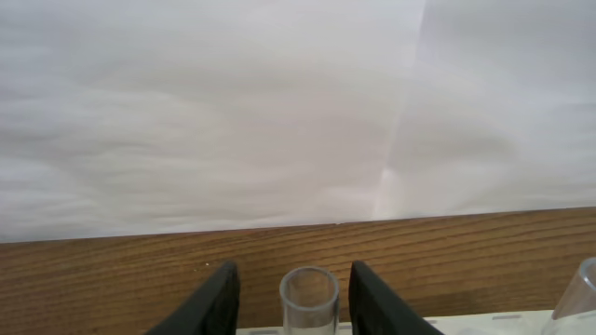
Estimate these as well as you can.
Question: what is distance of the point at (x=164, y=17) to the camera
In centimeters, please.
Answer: Around 17.7 cm.

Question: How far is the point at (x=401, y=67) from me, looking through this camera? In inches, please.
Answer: 8.2 in or so.

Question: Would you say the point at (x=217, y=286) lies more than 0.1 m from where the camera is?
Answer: no

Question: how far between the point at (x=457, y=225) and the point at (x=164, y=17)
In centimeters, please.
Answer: I get 28.9 cm.

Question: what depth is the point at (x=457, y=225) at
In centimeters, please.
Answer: That's 27.9 cm.

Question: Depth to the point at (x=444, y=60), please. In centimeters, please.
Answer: Close to 20.8 cm.

